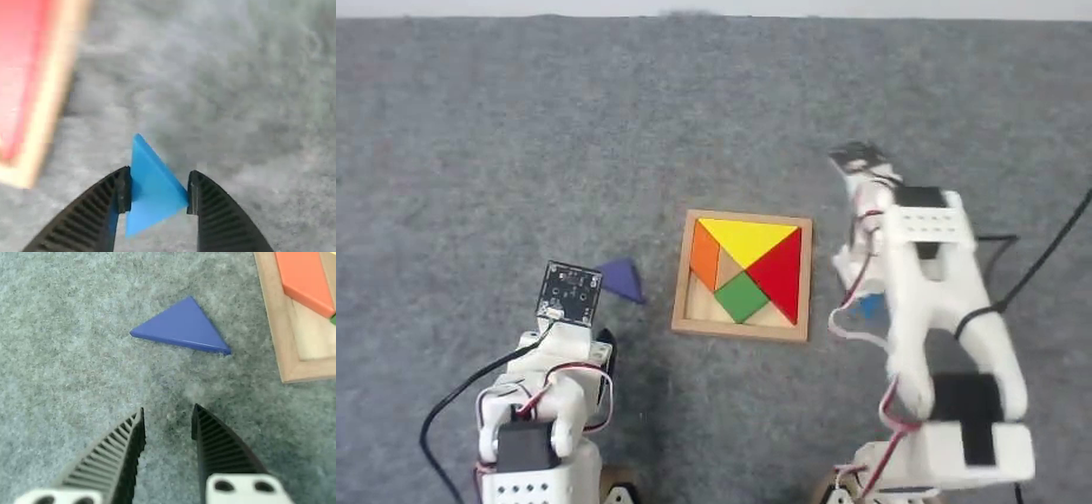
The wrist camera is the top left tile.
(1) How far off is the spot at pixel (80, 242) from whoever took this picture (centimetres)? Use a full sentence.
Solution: Along the camera's viewing axis, the spot at pixel (80, 242) is 8 cm out.
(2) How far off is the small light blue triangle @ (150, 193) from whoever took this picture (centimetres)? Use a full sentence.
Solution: Along the camera's viewing axis, the small light blue triangle @ (150, 193) is 12 cm out.
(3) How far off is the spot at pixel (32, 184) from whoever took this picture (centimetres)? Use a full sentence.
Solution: Along the camera's viewing axis, the spot at pixel (32, 184) is 15 cm out.
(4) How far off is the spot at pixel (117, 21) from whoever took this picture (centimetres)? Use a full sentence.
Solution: Along the camera's viewing axis, the spot at pixel (117, 21) is 12 cm out.
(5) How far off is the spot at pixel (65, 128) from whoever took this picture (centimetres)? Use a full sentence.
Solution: Along the camera's viewing axis, the spot at pixel (65, 128) is 14 cm out.
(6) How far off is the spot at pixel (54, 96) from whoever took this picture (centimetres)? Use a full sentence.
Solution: Along the camera's viewing axis, the spot at pixel (54, 96) is 12 cm out.
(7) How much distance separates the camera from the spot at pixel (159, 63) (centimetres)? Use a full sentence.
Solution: Measured from the camera, the spot at pixel (159, 63) is 13 cm away.
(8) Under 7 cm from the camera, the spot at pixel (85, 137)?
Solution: No.
